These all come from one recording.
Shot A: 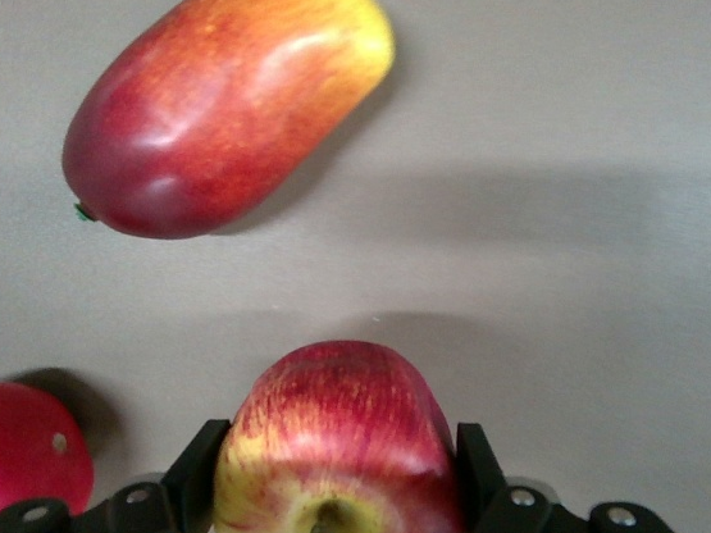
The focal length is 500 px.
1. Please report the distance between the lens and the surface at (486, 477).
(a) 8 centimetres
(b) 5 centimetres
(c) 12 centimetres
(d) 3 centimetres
(c)
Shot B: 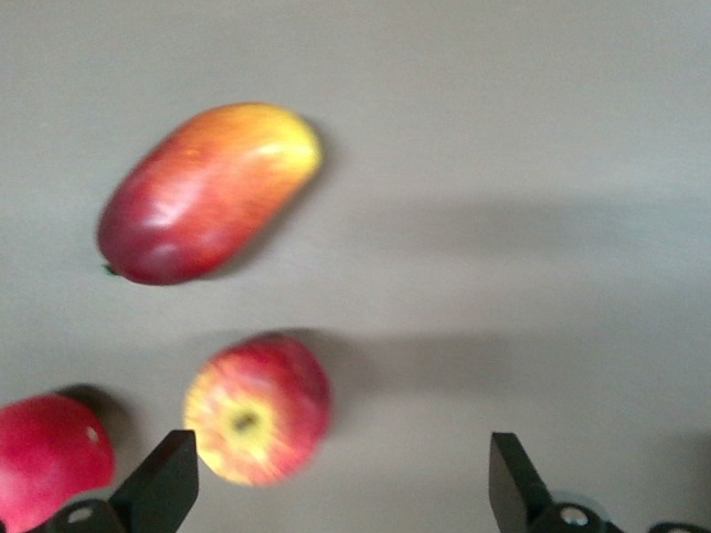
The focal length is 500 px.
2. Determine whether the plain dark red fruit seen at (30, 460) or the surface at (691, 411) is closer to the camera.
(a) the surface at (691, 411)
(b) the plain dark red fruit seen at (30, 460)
(b)
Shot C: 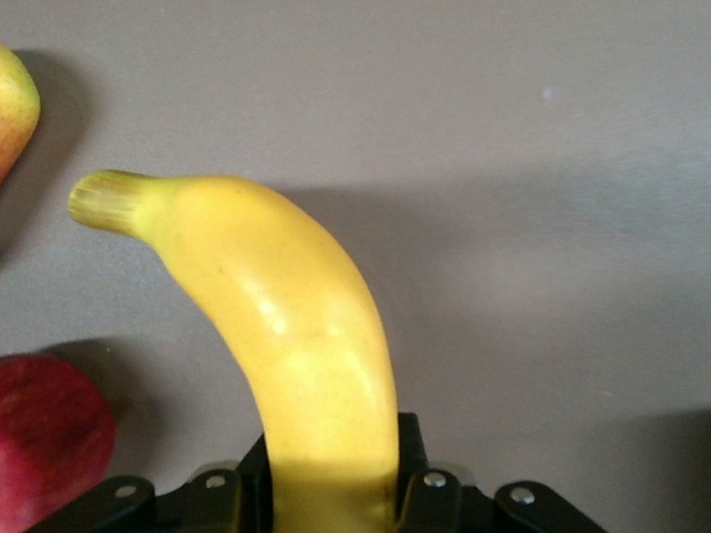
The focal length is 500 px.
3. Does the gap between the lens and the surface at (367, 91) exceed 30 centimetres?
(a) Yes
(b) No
(b)
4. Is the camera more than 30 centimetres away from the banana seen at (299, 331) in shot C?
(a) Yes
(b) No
(b)
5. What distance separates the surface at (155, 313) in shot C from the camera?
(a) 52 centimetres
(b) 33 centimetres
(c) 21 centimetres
(c)
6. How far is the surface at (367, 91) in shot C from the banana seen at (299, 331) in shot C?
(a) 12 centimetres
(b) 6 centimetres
(a)
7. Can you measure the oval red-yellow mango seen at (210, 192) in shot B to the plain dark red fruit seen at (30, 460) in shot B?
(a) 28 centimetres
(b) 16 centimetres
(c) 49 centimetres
(b)
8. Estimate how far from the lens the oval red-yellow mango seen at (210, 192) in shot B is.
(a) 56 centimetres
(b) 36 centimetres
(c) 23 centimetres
(c)
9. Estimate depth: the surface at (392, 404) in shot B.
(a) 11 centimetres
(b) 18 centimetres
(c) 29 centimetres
(c)
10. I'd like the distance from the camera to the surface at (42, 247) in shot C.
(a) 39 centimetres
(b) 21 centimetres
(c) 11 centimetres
(b)
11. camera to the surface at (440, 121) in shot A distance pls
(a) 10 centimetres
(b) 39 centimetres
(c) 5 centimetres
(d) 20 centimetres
(d)
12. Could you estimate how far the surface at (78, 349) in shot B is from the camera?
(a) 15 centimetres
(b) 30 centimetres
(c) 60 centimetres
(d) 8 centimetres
(b)
